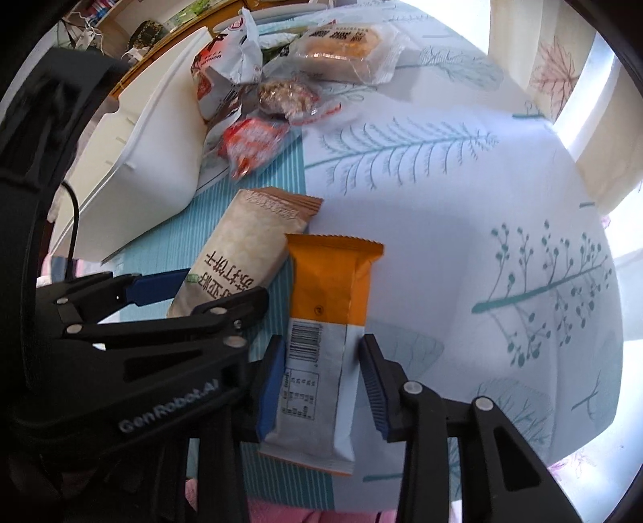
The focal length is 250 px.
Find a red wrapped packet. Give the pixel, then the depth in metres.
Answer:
[253,141], 0.155 metres

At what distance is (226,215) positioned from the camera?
0.148 metres

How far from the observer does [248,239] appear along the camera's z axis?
0.142m

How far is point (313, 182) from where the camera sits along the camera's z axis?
16.1cm

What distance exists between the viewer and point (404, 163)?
145 mm

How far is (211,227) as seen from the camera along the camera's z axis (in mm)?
180

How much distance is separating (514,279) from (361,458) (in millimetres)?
138

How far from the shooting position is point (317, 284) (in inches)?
4.75

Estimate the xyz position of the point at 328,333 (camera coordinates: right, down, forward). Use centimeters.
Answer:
(0.3, 2.6, 11.4)

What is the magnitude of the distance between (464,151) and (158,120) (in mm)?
234

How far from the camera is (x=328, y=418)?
10.4 cm

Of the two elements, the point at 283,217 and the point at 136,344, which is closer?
the point at 136,344

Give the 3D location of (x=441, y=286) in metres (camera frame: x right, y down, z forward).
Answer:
(0.065, 0.005, 0.125)

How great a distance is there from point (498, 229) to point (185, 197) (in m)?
0.238

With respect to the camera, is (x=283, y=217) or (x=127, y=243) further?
(x=127, y=243)

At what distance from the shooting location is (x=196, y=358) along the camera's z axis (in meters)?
0.060

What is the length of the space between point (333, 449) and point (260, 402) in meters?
0.058

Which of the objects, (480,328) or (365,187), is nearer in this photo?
(480,328)
